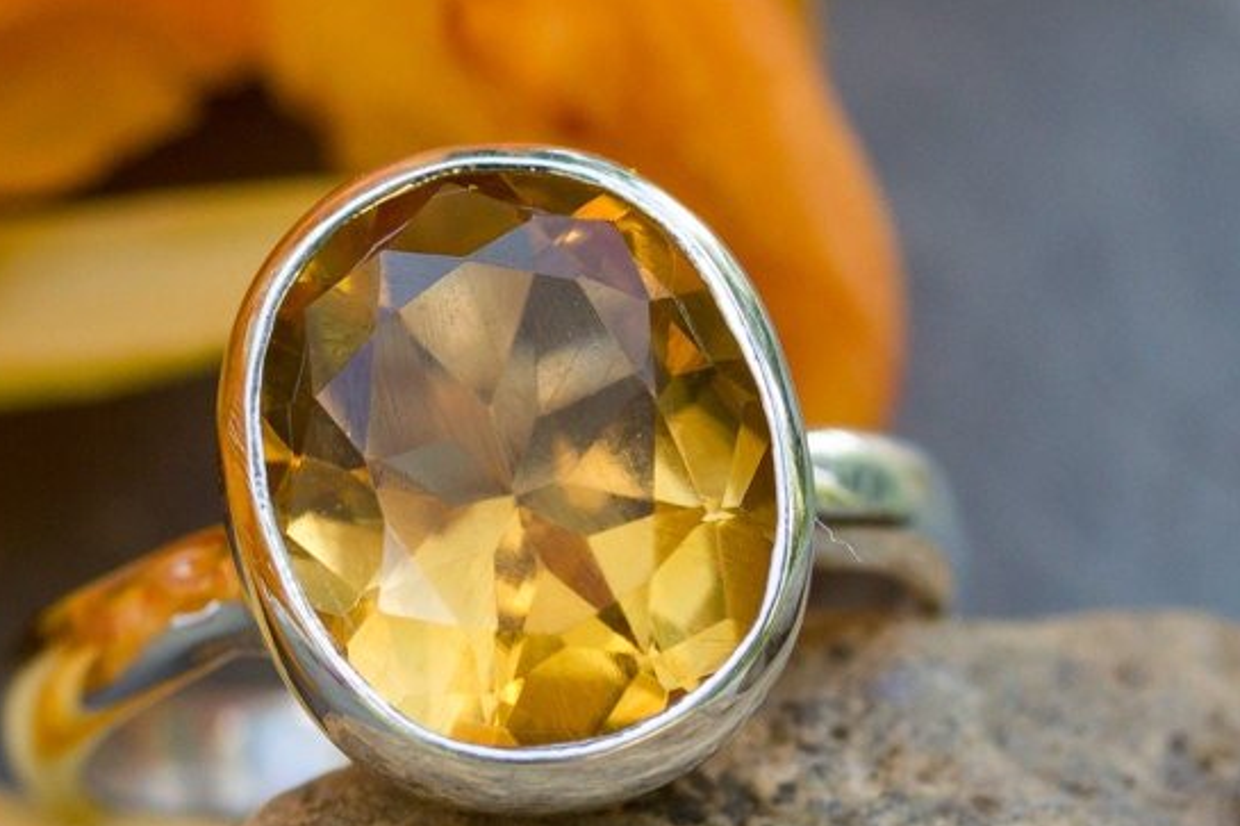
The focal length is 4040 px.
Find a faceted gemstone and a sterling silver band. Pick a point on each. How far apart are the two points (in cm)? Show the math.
Faceted gemstone: pixel (519, 458), depth ~ 8.6 cm
Sterling silver band: pixel (258, 638), depth ~ 9.2 cm
Offset across the image ~ 0.7 cm
Depth offset = 9.2 - 8.6 = 0.6 cm
Total distance = sqrt(offset across the image**2 + depth offset**2) = sqrt(0.7**2 + 0.6**2) = 0.9 cm
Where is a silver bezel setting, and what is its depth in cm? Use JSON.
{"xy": [319, 651], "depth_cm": 8.4}
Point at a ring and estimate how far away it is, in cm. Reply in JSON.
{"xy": [476, 515], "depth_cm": 8.6}
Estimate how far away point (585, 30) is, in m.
0.096
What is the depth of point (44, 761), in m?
0.099
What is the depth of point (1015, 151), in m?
0.128
